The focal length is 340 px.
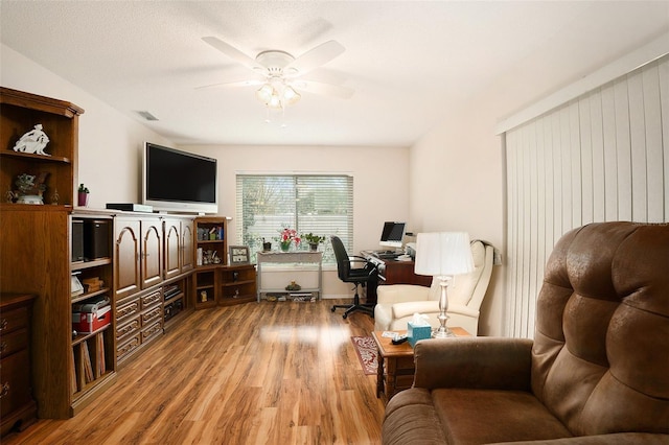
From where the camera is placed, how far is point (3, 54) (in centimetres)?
227

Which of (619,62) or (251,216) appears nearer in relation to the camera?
(619,62)

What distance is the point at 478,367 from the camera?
144 centimetres

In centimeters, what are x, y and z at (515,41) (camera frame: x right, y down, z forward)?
(118, -118, 219)

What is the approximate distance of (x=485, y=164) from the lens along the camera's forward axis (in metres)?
2.93

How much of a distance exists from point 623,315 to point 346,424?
1.52 meters

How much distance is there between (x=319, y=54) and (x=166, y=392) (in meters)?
2.48

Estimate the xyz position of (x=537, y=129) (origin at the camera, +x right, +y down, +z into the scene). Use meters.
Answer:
(1.36, -0.63, 2.25)

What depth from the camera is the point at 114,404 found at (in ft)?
7.18

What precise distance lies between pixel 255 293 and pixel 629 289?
474 cm

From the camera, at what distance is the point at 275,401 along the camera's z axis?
221cm

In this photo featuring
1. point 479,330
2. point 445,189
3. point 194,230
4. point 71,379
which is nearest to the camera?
point 71,379

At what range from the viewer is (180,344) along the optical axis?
3312 mm

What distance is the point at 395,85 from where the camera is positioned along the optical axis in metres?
2.95

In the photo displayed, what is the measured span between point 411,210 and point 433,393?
407 centimetres

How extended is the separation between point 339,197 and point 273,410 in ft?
12.1

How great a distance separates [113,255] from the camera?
257cm

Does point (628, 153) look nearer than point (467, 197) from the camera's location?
Yes

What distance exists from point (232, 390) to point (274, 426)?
57 centimetres

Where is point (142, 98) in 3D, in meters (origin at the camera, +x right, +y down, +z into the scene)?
(-1.88, -1.21, 3.29)

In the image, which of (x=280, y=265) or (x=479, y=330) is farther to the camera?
(x=280, y=265)

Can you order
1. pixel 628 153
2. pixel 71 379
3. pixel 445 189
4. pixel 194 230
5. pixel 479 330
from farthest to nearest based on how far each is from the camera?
pixel 194 230, pixel 445 189, pixel 479 330, pixel 71 379, pixel 628 153

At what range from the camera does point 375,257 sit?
162 inches
